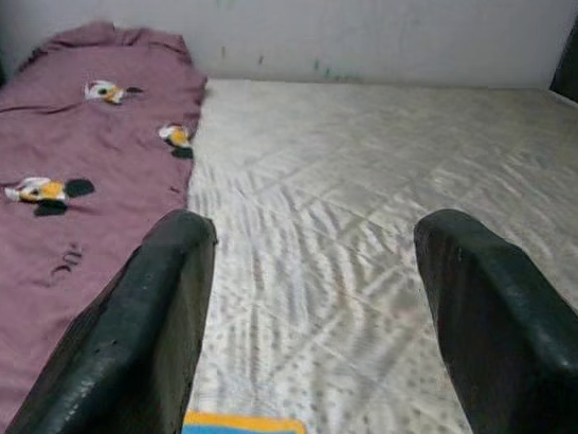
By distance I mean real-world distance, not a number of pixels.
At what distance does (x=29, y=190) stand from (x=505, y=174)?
3.005 ft

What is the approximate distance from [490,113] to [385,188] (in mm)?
601

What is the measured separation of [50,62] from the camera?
1071 millimetres

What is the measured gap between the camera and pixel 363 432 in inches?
17.12

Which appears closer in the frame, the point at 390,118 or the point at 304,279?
the point at 304,279

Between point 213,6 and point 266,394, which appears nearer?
point 266,394

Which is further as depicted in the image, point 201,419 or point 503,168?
point 503,168

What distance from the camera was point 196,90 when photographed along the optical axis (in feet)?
3.580

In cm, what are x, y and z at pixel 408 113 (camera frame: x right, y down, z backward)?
(32.3, -28.1, -115.8)

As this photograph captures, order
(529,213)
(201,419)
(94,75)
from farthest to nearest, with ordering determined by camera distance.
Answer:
(94,75) > (529,213) > (201,419)

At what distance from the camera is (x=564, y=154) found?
102.9 cm

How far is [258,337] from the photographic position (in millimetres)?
518

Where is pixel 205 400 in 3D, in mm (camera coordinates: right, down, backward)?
(-85, 187, -446)

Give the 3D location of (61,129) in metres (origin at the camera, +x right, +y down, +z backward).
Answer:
(-0.467, -0.180, -0.871)

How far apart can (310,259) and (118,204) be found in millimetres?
322

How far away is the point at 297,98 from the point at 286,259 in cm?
67.2

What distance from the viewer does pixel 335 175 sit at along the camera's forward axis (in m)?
0.849

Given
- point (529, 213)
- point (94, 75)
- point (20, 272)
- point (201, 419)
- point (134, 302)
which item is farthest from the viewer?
point (94, 75)

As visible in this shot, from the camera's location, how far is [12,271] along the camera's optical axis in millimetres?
550

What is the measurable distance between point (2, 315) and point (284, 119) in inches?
29.07

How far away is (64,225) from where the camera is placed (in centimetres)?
63.6

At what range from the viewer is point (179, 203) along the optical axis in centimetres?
70.9

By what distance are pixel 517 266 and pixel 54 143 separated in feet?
2.997
